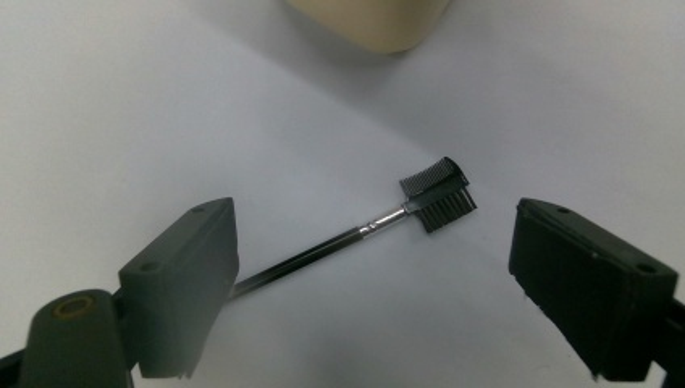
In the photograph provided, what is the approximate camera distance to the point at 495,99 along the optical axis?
15.3cm

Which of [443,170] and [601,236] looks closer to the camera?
[601,236]

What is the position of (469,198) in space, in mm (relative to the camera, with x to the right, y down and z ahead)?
(53, 2, 146)

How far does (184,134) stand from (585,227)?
0.509 feet

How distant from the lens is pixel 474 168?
0.150 meters

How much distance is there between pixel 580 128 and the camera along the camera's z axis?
149mm

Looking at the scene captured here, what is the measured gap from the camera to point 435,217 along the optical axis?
0.147m

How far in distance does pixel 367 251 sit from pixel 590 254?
0.295ft

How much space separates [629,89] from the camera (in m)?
0.149

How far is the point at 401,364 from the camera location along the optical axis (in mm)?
144

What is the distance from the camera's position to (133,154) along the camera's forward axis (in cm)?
16.1

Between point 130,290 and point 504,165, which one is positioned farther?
point 504,165

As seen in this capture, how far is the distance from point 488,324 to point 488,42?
0.399 ft

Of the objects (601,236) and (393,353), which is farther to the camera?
(393,353)

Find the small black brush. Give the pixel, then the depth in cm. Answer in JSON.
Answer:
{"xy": [440, 194], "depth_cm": 14.8}

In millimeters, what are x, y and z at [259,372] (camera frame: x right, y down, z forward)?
(-35, 76, 148)

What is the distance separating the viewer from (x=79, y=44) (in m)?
0.169

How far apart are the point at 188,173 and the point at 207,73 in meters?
0.048
